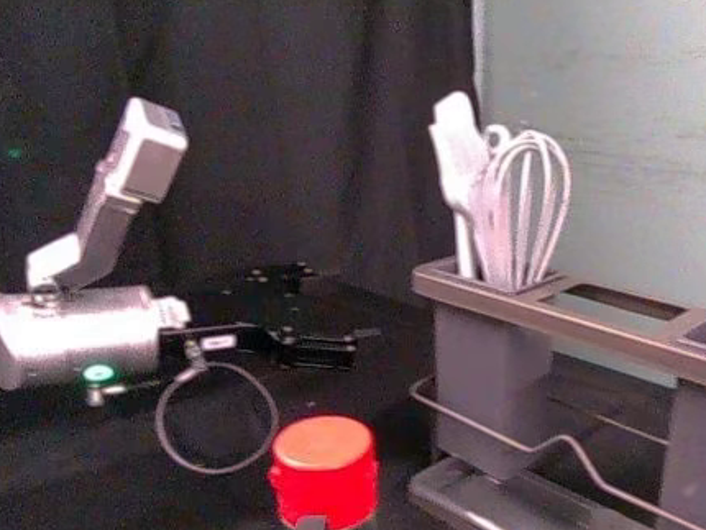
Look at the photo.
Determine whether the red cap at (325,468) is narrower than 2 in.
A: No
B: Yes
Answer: B
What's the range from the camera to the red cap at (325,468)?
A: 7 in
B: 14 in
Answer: A
